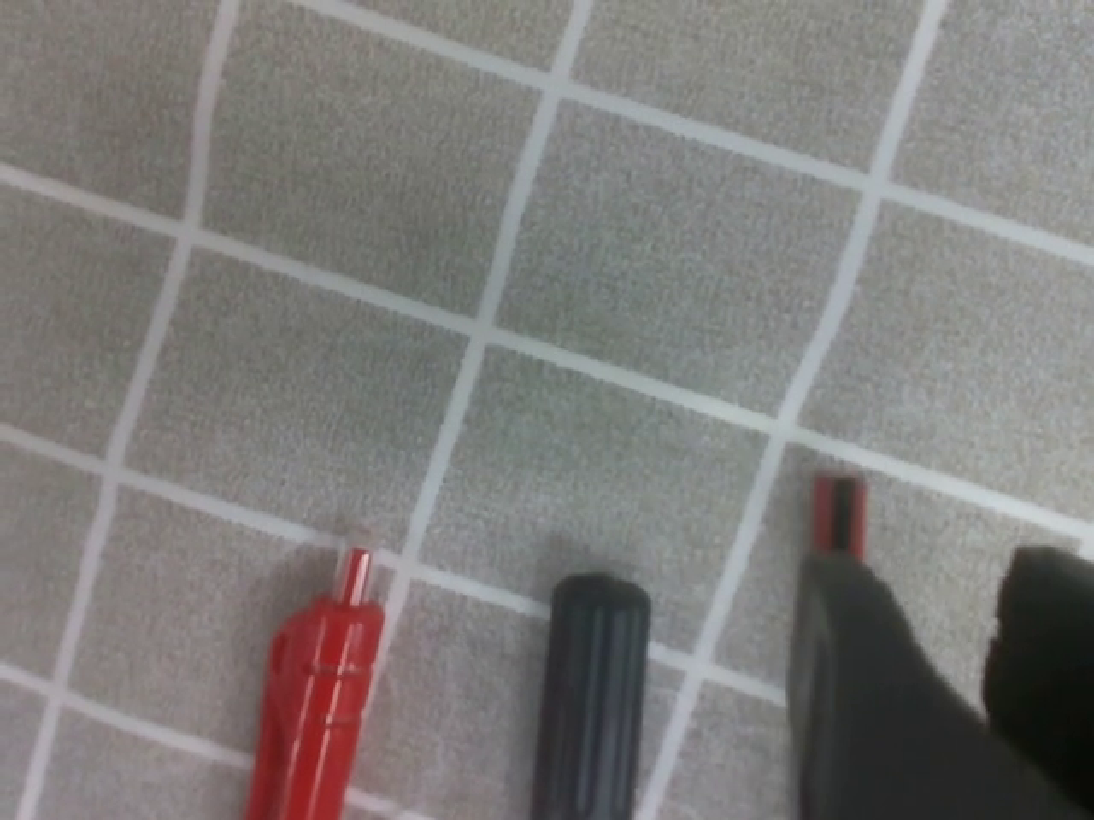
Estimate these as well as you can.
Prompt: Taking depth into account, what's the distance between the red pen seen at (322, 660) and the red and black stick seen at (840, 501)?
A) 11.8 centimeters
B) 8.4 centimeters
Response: B

